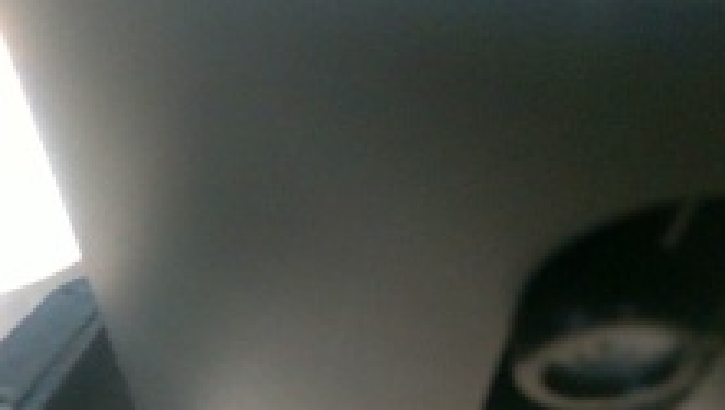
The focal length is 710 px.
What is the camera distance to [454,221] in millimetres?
38

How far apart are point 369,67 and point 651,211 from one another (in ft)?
0.054

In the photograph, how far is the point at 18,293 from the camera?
0.113 meters

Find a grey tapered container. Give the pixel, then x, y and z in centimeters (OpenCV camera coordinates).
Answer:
(372,277), at (0.1, 0.4, 4.1)

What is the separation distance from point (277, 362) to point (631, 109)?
1.10 inches

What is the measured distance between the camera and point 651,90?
0.108ft

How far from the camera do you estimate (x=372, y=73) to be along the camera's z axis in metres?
0.034

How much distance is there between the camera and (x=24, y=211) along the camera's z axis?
136 mm

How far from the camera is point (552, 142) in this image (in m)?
0.035

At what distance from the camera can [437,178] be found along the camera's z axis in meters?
0.036

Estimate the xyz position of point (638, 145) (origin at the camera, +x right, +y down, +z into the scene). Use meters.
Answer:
(0.013, -0.003, 0.035)

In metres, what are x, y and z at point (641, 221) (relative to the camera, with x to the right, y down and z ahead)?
(0.014, 0.001, 0.038)

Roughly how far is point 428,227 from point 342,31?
1.1cm

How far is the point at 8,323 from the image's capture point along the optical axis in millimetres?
116
